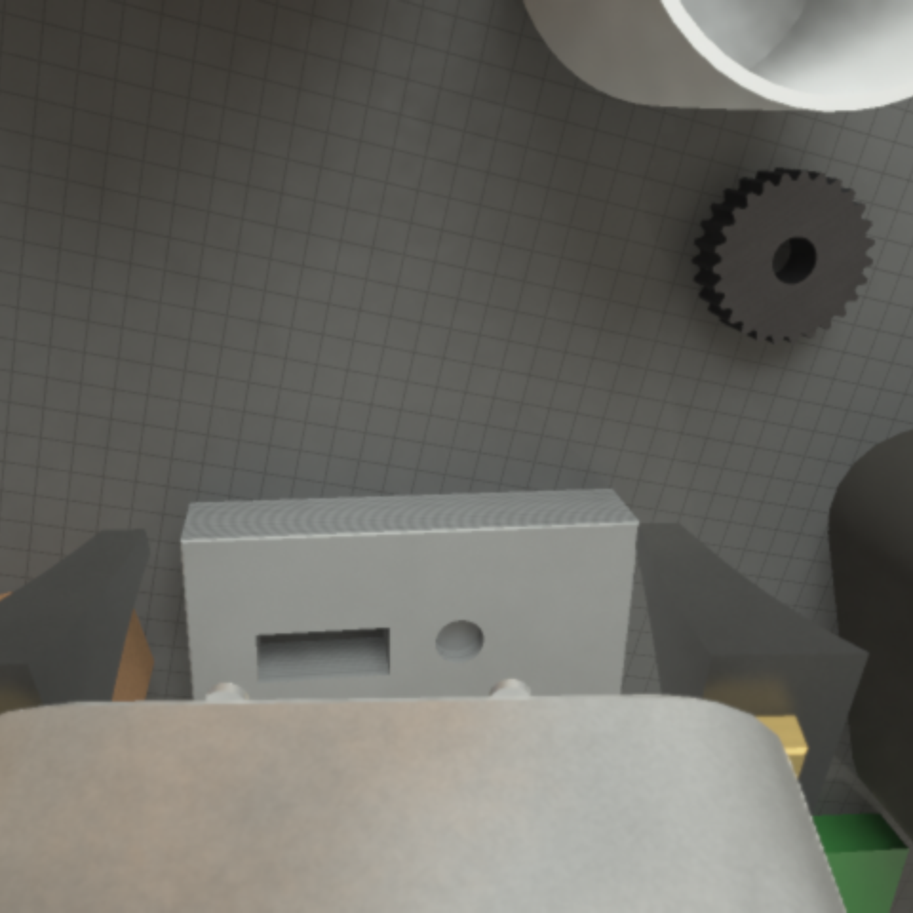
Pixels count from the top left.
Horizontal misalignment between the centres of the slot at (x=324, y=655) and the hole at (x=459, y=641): 37 millimetres
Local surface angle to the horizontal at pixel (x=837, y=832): 90 deg
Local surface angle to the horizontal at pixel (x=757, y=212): 1 deg
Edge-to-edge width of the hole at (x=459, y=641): 14 millimetres
